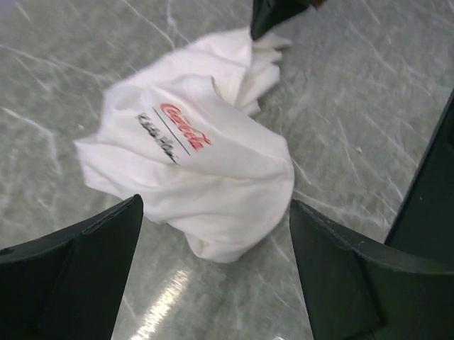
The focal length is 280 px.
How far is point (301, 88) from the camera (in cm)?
40.3
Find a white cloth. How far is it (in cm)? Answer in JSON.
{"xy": [175, 142], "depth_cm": 28.2}
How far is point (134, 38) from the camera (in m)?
0.45
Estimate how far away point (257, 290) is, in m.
0.30
